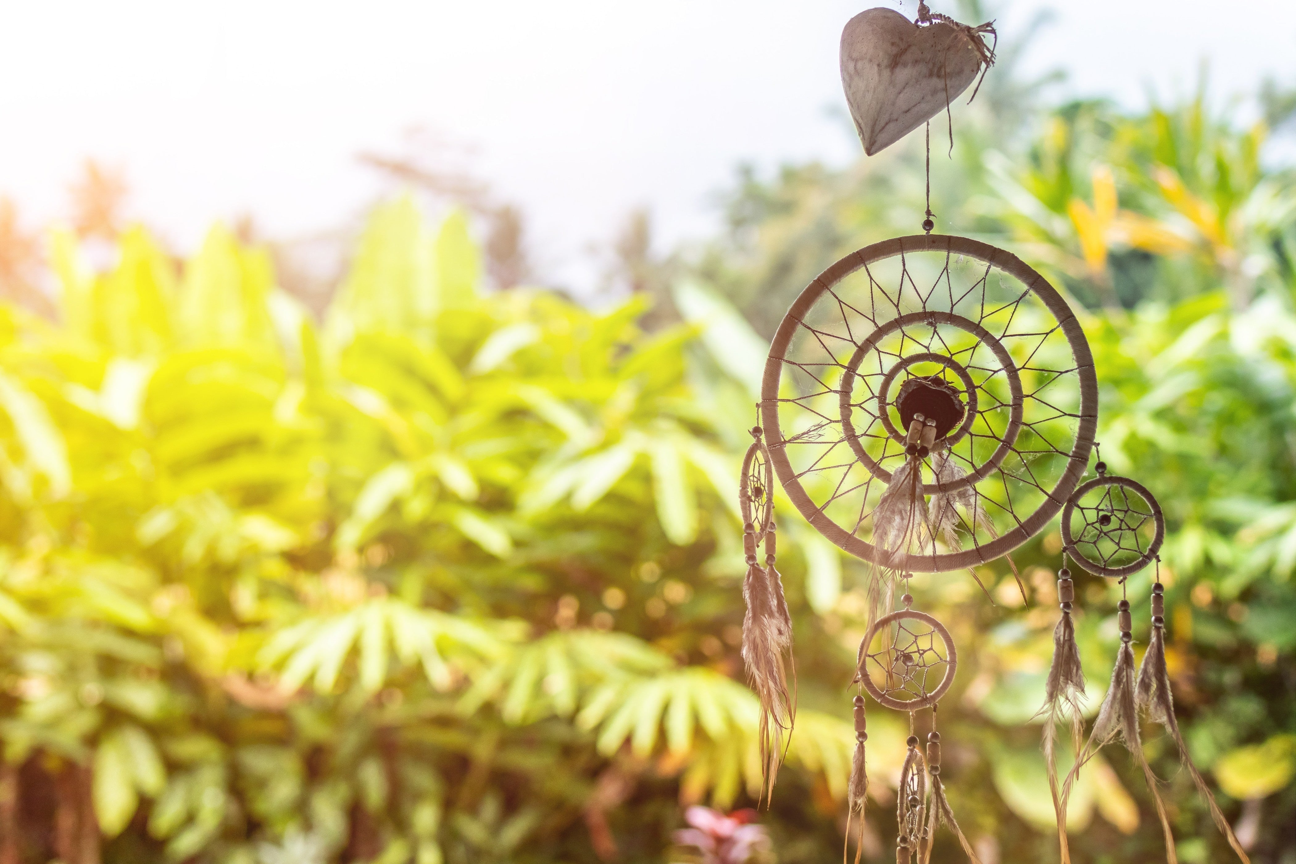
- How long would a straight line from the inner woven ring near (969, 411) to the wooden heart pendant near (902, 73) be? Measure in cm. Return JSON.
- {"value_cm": 20.1}
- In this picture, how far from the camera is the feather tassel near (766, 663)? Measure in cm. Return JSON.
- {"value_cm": 70.2}
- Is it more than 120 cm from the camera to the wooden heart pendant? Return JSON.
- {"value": false}
